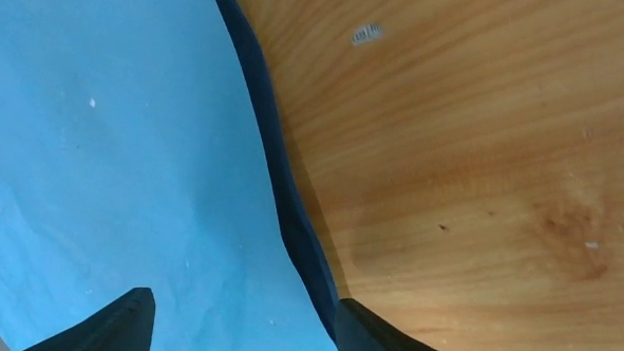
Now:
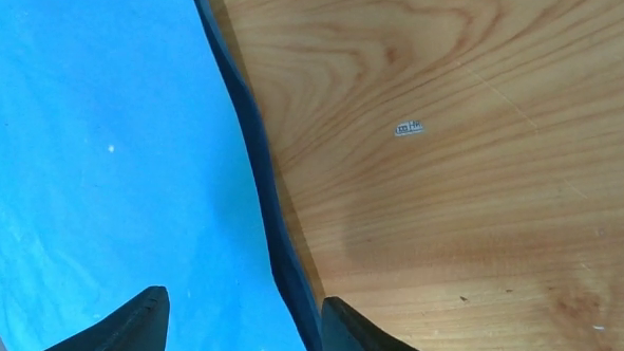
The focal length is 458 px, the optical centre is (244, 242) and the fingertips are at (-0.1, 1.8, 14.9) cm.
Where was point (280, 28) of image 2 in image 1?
out of view
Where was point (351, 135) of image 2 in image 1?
[306, 51]
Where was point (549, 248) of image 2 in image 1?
[532, 159]
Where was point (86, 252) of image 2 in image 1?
[71, 221]
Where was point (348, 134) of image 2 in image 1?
[303, 50]
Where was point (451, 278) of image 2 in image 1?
[427, 205]
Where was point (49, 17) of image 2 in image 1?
out of view
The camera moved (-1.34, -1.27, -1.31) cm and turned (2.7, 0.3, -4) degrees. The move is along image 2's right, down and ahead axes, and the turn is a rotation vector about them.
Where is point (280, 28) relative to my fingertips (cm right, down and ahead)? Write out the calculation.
Same point in image 1: out of view, so can't triangulate
Depth by eye ≈ 13.5 cm
Right of the camera = (x - centre x) · depth / focal length = (280 - 244) · 13.5 / 458 = 1.1 cm
Down from the camera = (y - centre y) · depth / focal length = (28 - 242) · 13.5 / 458 = -6.3 cm
From the fingertips = (right, down, depth) - fingertips = (1.1, -6.3, 13.5) - (-0.1, 1.8, 14.9) = (1.2, -8.1, -1.4) cm
If I closed now, would that point be between the fingertips? no
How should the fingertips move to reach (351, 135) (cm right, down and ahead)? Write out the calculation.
Same point in image 1: (306, 51)
Lens distortion: small
Corrected for the turn = (306, 51) rotated by (-2.7, -0.3, 4) degrees = (315, 81)
Shift in y = 81 - 135 = -54 px
Pixels from centre = 81 - 242 = -161 px
Depth = (focal length · move down - pixels from centre · move ahead) / shift = (458 · (-1.27) - (-161) · (-1.31)) / (-54) = (-581.66 - 210.91) / (-54) = -792.57 / (-54) = 14.7 cm
Right of the camera = (x - centre x) · depth / focal length = (351 - 244) · 14.7 / 458 = 3.4 cm
Down from the camera = (y - centre y) · depth / focal length = (135 - 242) · 14.7 / 458 = -3.4 cm
From the fingertips = (right, down, depth) - fingertips = (3.4, -3.4, 14.7) - (-0.1, 1.8, 14.9) = (3.5, -5.2, -0.2) cm
If I closed now, would that point be between the fingertips? no
